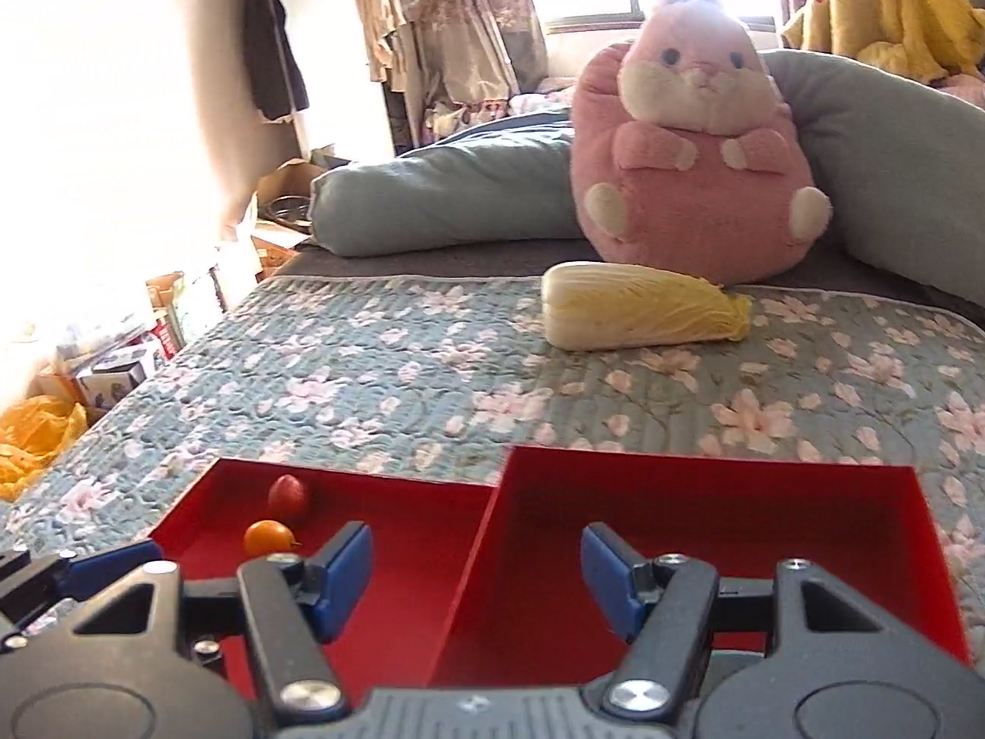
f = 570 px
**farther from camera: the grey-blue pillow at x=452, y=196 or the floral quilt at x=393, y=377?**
The grey-blue pillow.

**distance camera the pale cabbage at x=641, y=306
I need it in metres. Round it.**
0.49 metres.

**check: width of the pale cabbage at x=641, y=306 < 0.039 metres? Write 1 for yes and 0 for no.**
0

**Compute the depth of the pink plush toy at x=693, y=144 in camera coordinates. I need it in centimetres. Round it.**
55 centimetres.

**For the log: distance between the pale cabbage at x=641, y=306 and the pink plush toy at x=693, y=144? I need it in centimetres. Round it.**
23 centimetres.

